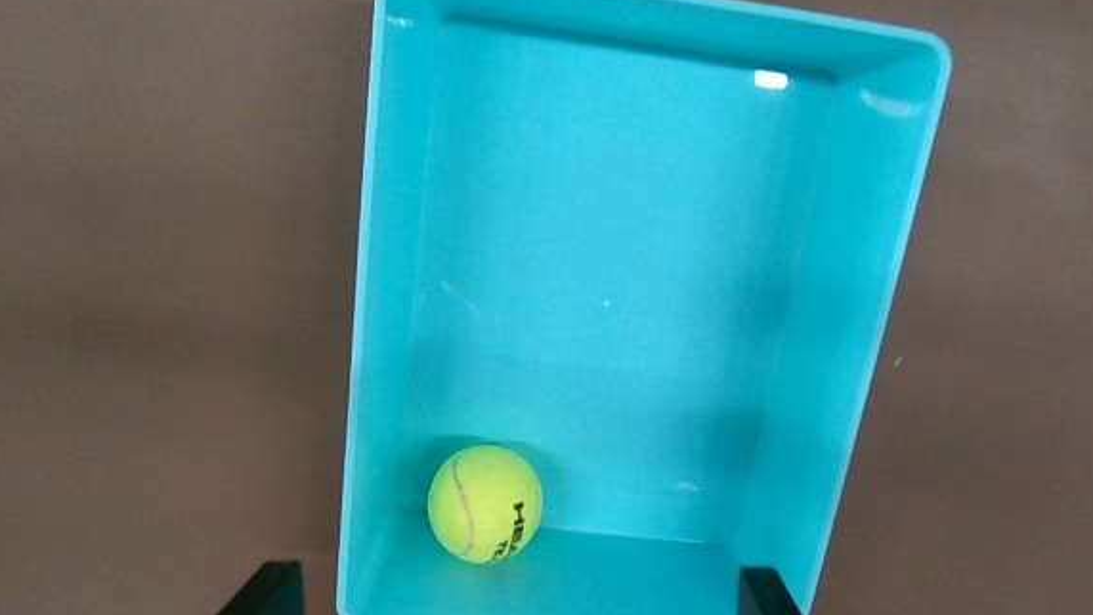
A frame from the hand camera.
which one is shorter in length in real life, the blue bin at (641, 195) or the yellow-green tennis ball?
yellow-green tennis ball

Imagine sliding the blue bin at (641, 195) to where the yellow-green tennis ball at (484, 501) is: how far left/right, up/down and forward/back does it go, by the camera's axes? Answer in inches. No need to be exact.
3 to the left, 7 down and 1 back

